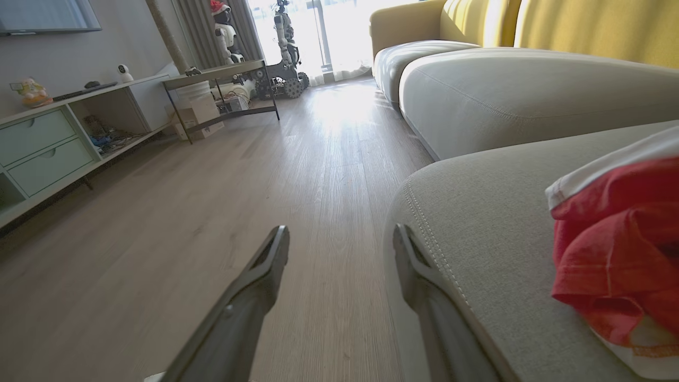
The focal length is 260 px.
| depth reading for the wood-plank floor at (159, 239) (cm) | 96 |
| the point at (105, 225) observed depth (cm) | 112 |
| point-to-point distance the point at (384, 155)–the grey sofa at (478, 239) (cm) | 100 |
| the point at (251, 46) depth beyond the grey sofa at (478, 239) (cm) | 285 |
| estimated 3D distance, the wood-plank floor at (159, 239) to the point at (251, 46) (cm) | 288 |
| the point at (246, 41) z distance from camera (cm) | 308 |
| the point at (178, 232) camera range (cm) | 98 |
